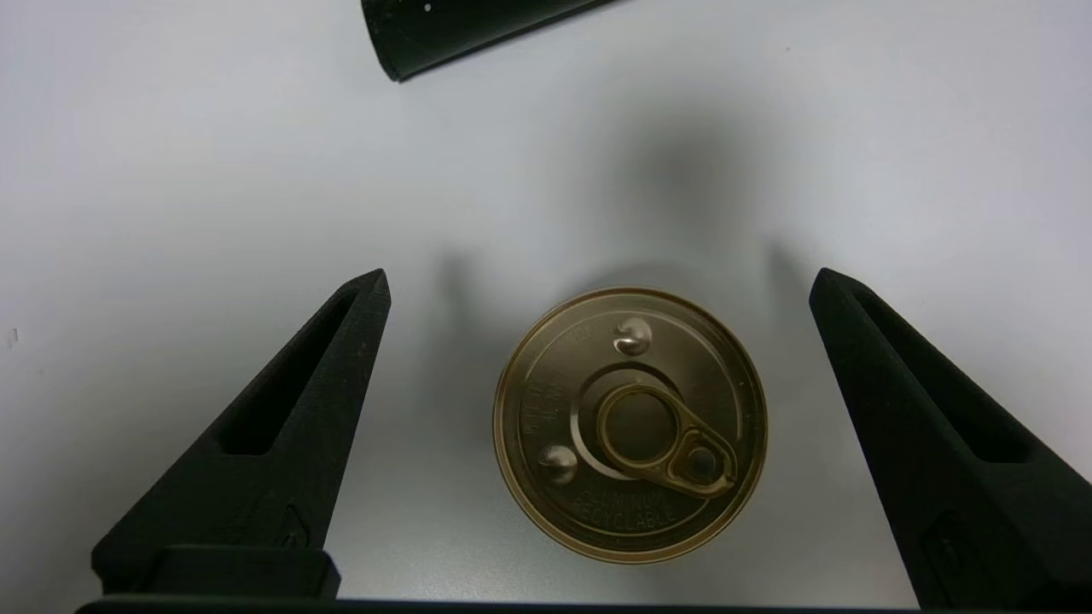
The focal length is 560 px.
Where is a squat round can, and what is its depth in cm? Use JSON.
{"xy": [631, 403], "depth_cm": 13.9}
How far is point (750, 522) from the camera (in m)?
0.168
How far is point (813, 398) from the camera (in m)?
0.173
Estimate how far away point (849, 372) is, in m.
0.106
